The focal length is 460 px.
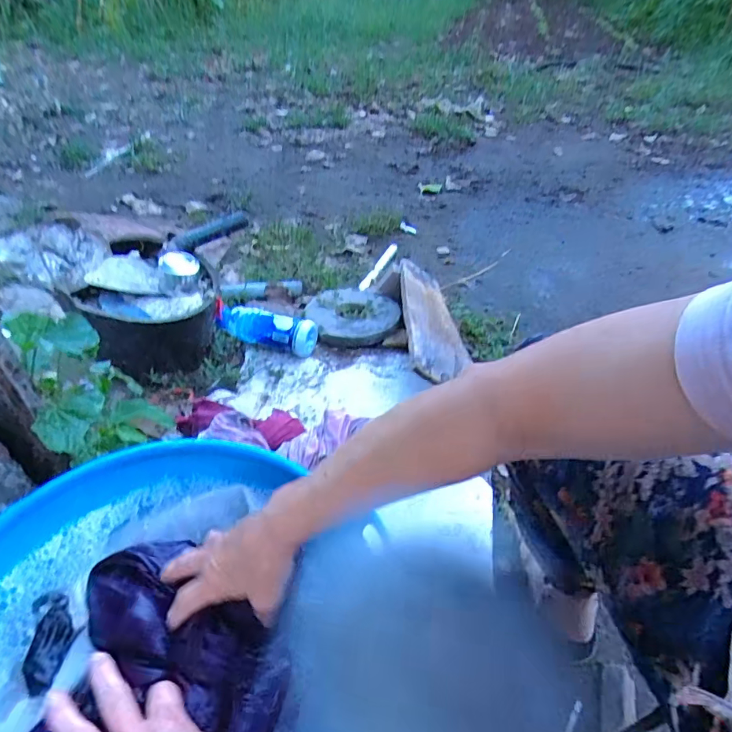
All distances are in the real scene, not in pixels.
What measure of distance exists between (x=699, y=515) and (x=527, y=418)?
0.19m

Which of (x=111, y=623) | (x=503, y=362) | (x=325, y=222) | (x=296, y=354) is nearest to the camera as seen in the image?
(x=503, y=362)

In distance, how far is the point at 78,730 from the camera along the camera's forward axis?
1.026ft

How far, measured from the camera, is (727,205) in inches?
66.75

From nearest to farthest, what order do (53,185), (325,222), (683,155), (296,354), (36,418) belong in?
(36,418) < (296,354) < (325,222) < (53,185) < (683,155)

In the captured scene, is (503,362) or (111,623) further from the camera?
(111,623)

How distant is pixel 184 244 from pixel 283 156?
4.477ft

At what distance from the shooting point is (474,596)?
629 millimetres

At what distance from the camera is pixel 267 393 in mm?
839

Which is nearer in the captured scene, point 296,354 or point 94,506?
point 94,506

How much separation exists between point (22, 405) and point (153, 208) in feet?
4.43

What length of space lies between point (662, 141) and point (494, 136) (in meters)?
0.76

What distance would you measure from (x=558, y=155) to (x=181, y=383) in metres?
1.91

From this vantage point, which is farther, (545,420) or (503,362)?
(503,362)

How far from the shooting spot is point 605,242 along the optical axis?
1.43 m

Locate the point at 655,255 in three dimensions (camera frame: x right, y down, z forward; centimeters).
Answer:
(83.9, -32.2, 138.8)

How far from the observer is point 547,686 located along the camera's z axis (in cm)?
57.3

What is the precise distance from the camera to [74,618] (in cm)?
41.3

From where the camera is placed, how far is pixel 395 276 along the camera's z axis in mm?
1027

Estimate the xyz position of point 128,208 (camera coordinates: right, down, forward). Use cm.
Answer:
(-83.6, -55.4, 159.1)

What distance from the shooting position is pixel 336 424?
2.235ft

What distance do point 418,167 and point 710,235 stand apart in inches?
41.45

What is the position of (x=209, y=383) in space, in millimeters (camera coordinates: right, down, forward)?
(-298, 32, 861)
